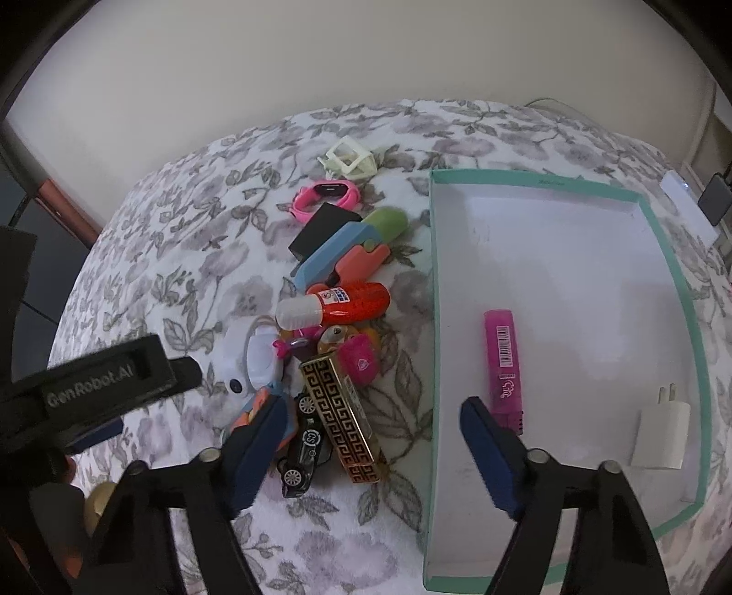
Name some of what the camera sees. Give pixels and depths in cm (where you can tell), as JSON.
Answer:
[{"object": "tray", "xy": [440, 290]}, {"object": "pink marker", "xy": [502, 362], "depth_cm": 15.4}, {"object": "white charger", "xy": [661, 433]}, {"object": "black toy car", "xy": [304, 451], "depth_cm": 14.3}, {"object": "gold box", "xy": [341, 421], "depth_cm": 14.0}]

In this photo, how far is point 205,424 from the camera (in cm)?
19.1

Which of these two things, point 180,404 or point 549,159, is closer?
point 180,404

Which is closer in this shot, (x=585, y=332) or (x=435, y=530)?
(x=435, y=530)

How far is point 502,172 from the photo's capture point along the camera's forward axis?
19.5 centimetres

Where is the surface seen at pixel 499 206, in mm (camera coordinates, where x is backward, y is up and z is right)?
(-212, 101, 112)

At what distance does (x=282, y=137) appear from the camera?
0.353 m

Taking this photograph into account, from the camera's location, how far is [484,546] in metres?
0.120

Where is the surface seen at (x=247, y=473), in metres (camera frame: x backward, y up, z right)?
(-0.071, -0.046, -0.037)

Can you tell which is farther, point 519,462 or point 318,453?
point 318,453

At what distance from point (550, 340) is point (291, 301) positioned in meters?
0.167

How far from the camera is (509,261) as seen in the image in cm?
19.1

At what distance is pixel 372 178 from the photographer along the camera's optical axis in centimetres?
26.2

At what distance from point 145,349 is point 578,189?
320 mm

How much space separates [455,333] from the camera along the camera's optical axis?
0.586 feet

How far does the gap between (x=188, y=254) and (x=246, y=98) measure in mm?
360

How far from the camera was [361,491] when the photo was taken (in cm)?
15.3

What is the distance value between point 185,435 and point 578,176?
46.5cm
